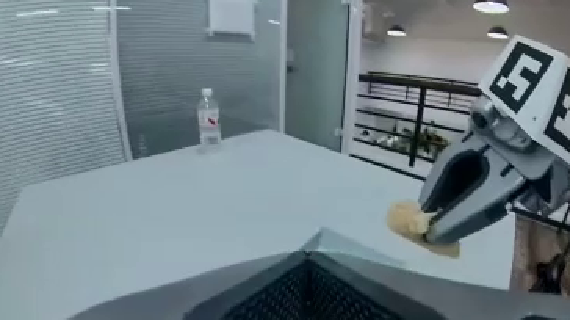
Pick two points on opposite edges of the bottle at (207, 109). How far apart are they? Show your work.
Real span ≈ 18.2 cm
Edges: (206, 88), (211, 144)
Span in pixels = √((211 − 206)² + (144 − 88)²) = 56 px
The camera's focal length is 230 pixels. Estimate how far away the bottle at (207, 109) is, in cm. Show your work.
Depth = focal length × real span / span in pixels = 230 × 18.2 / 56 = 74.8 cm
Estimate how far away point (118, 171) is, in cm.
57.3
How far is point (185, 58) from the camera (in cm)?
110.3
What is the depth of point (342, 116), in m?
2.394
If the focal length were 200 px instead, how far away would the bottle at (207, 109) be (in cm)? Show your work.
Depth = focal length × real span / span in pixels = 200 × 18.2 / 56 = 65.0 cm
